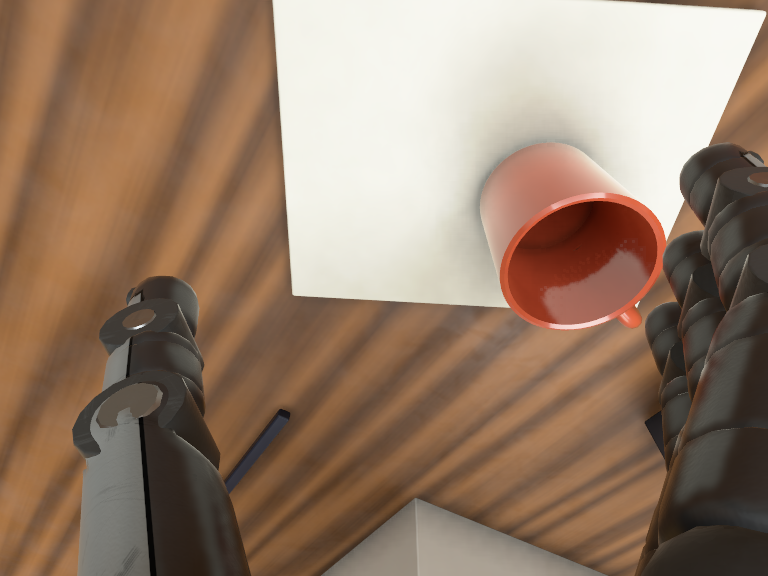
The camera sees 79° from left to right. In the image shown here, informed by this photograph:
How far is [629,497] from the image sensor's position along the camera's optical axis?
50.7 centimetres

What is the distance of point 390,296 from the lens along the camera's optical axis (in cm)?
35.1

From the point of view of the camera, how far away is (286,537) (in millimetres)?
568

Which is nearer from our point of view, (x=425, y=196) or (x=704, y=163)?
(x=704, y=163)

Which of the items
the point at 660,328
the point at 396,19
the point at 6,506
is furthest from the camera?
the point at 6,506

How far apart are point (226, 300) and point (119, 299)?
0.086 m

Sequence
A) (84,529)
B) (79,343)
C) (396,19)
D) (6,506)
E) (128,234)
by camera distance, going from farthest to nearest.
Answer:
(6,506)
(79,343)
(128,234)
(396,19)
(84,529)

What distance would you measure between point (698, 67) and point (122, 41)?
0.325 meters

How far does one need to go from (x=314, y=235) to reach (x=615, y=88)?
0.668 feet

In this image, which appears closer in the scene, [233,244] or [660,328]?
[660,328]

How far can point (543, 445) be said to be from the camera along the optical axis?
1.516 feet

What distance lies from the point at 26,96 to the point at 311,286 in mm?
211

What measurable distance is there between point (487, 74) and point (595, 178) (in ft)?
0.290

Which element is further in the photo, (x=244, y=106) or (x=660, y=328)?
(x=244, y=106)

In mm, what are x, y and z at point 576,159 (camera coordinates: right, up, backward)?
(104, 69, -253)

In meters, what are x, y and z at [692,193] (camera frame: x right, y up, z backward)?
(0.070, 0.021, -0.107)

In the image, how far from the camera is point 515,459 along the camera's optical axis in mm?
475

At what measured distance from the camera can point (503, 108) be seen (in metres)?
0.275

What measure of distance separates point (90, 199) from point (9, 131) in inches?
2.31

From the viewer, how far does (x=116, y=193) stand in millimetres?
323

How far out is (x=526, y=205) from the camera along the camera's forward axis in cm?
23.0

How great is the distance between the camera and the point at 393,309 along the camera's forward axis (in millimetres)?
373

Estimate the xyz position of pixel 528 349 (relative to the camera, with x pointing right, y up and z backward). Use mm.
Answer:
(121, -51, -393)
